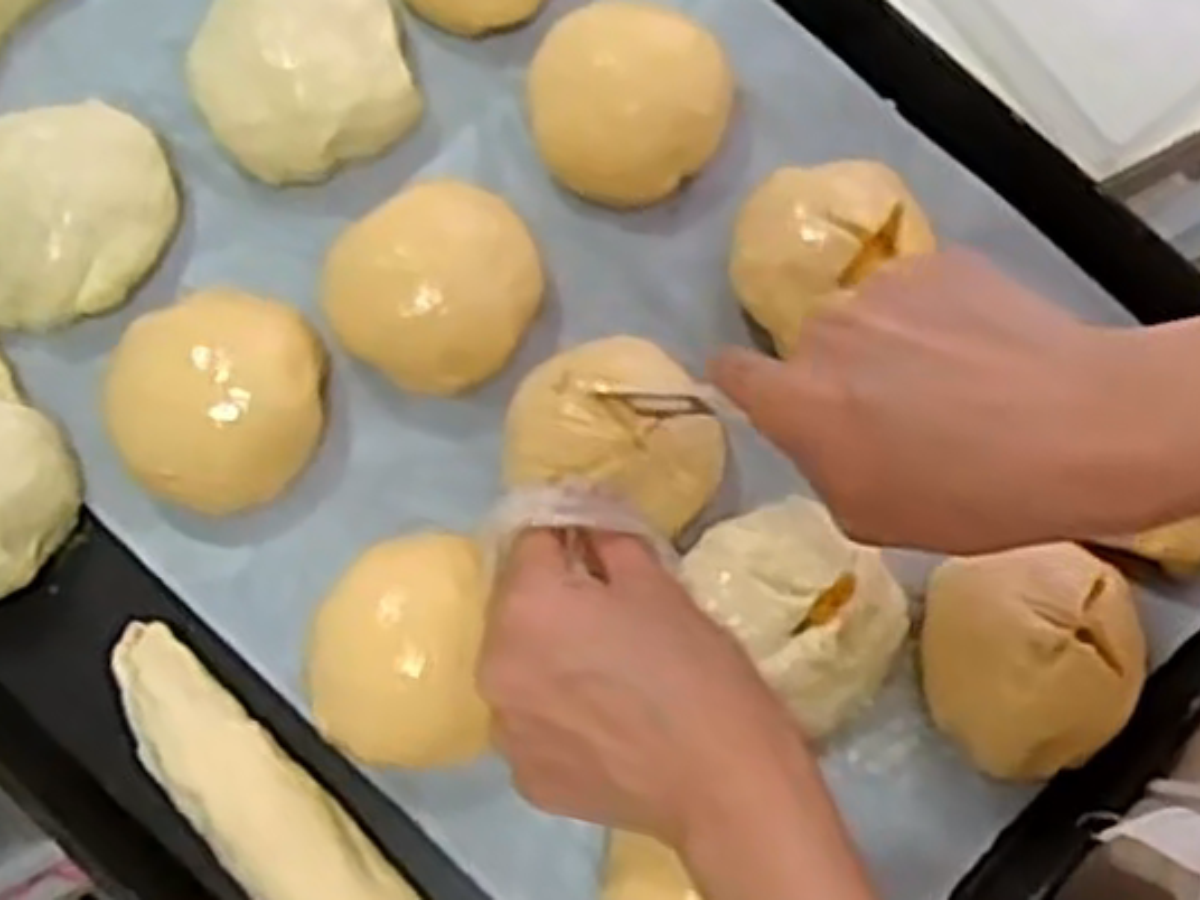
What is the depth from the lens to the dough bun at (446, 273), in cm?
54.1
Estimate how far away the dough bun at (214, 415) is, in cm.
53.8
